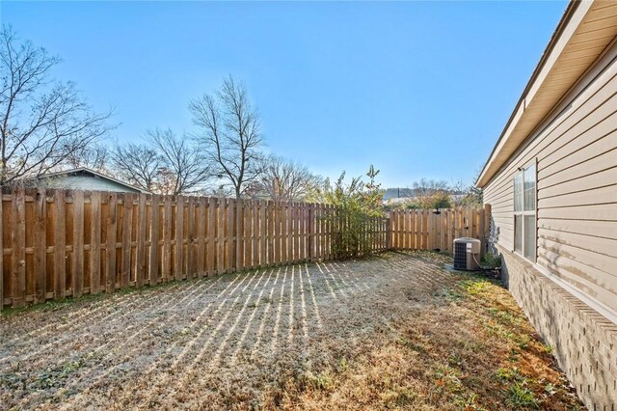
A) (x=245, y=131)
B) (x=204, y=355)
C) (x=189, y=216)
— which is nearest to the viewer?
(x=204, y=355)

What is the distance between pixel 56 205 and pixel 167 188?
816 inches

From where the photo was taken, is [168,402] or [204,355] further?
[204,355]

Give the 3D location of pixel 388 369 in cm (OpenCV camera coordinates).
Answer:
(67, 139, 241)

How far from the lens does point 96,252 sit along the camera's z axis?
4.42 meters

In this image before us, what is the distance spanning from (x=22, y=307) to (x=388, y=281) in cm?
574

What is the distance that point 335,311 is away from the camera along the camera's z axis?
3.90m

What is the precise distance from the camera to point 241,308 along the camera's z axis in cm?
394

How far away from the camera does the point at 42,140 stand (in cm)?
854

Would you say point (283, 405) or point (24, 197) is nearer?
point (283, 405)

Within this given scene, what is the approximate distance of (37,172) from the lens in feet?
29.2

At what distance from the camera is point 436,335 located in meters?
3.16

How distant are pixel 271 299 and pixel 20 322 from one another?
2.93 metres

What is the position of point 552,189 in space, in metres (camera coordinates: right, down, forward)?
(2.83, -0.18, 3.29)

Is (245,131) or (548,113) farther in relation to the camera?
(245,131)

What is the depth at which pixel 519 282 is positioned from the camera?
4.36 metres

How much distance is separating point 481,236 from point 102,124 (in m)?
13.6

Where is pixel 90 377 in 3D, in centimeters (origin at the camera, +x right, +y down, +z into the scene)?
(-168, 133, 219)

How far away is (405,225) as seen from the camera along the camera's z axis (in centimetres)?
1091

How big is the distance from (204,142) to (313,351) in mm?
21391

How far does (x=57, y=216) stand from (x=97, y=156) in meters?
16.0

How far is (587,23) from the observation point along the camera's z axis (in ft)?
6.12

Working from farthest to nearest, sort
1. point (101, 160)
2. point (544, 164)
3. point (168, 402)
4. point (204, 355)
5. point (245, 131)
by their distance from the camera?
1. point (245, 131)
2. point (101, 160)
3. point (544, 164)
4. point (204, 355)
5. point (168, 402)
